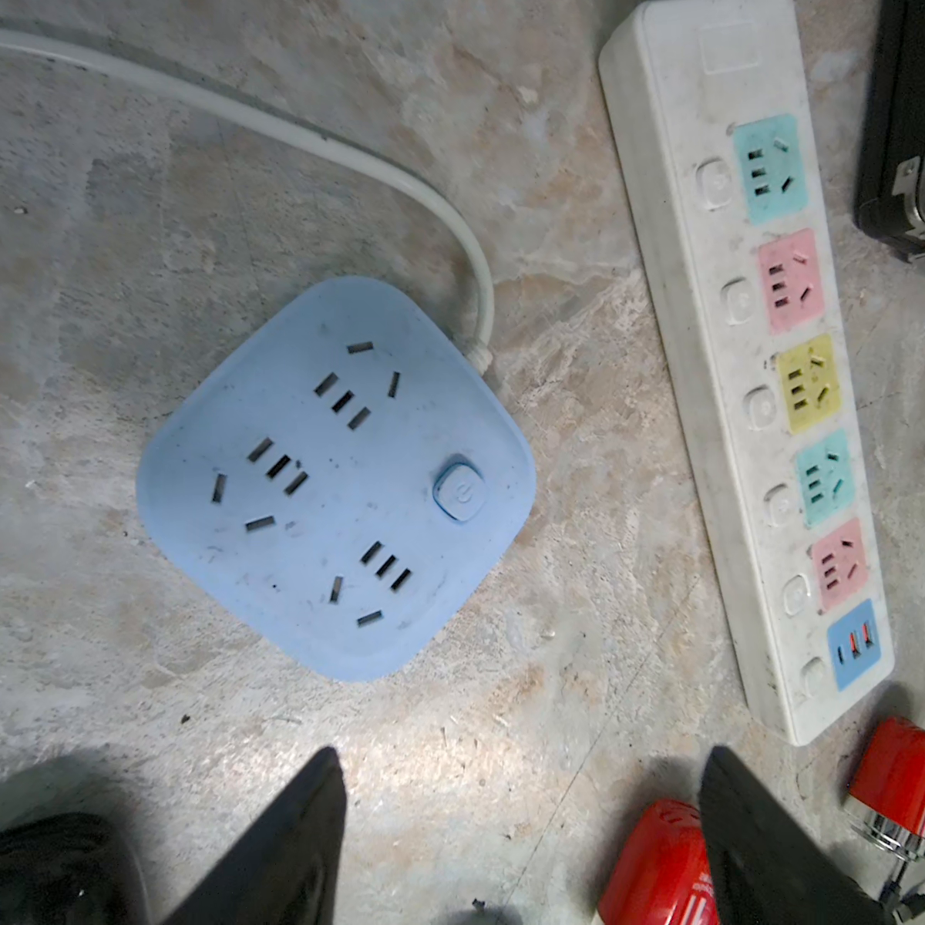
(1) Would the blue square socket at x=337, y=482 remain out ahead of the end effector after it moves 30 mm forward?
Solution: Yes.
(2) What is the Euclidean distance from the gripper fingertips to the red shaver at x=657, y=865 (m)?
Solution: 0.185 m.
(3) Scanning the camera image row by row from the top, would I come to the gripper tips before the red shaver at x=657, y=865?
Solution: Yes.
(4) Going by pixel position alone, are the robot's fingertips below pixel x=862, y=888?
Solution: No.
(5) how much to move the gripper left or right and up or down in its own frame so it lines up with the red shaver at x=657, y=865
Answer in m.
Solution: Right by 0.060 m, then down by 0.161 m.
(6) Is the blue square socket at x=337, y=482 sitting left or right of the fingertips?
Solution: Left.
